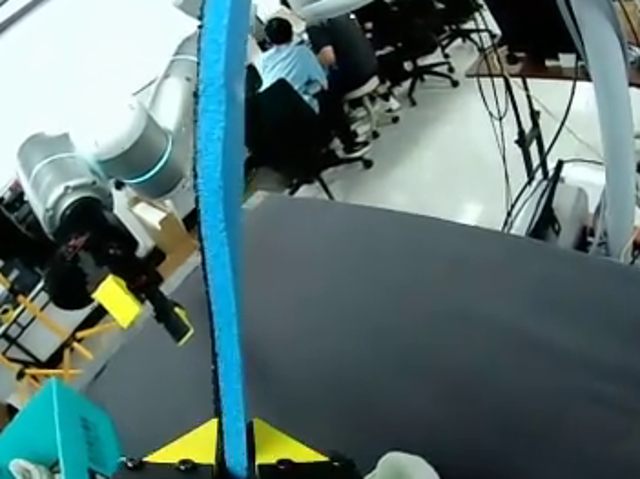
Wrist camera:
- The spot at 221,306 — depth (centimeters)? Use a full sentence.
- From the lens, the spot at 221,306 is about 7.5 cm away.
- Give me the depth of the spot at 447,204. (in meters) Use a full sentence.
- The range from the camera to the spot at 447,204 is 1.931 m.
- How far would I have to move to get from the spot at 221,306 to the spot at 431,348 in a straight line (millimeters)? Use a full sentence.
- The straight-line distance between the spot at 221,306 and the spot at 431,348 is 449 mm.
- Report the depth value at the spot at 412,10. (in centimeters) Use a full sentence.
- The spot at 412,10 appears at a camera distance of 314.7 cm.
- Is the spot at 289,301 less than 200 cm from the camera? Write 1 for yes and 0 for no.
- 1
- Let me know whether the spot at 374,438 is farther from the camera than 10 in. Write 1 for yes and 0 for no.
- 1
